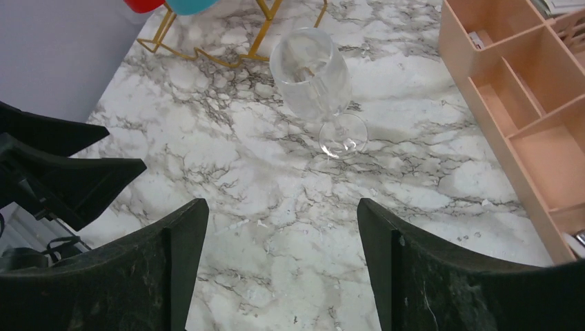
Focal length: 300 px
1. Fingertips: closer than 10 centimetres to the organizer at (504, 65)?
no
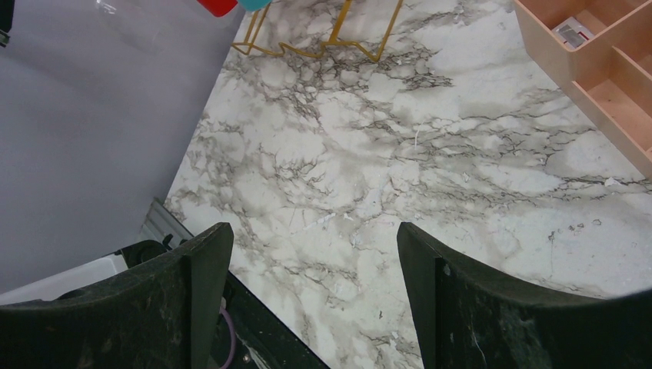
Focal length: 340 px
2. Fingertips: closer than 60 centimetres to the organizer at (600, 72)?
yes
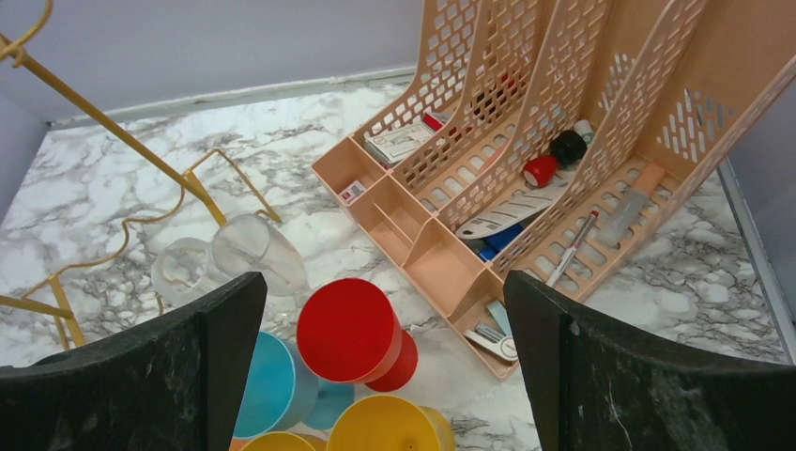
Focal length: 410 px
3. Fingertips: closer than 70 centimetres to the peach organizer at (670, 69)?
yes
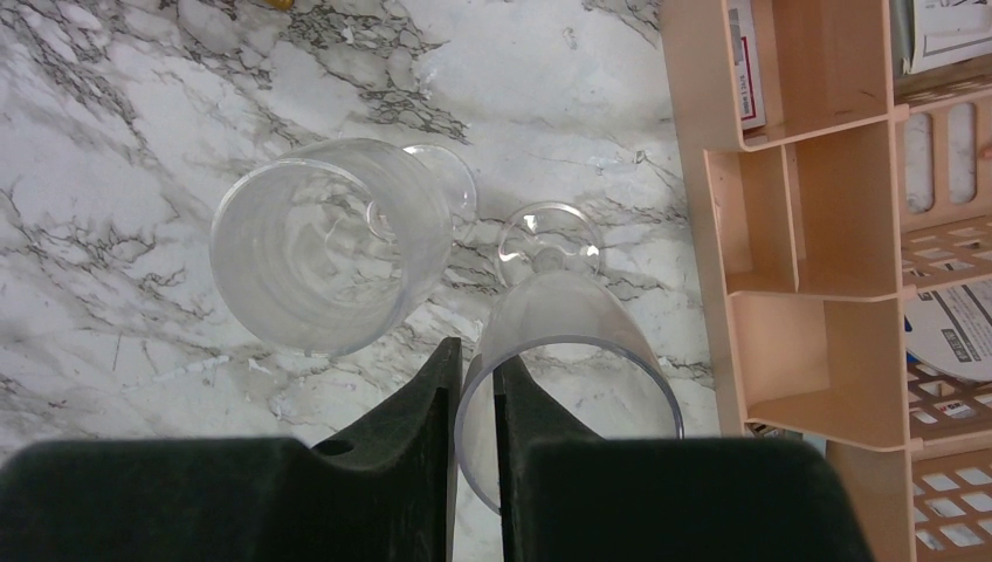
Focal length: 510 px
4. Fingertips: closer than 10 centimetres to the organizer at (821, 251)?
no
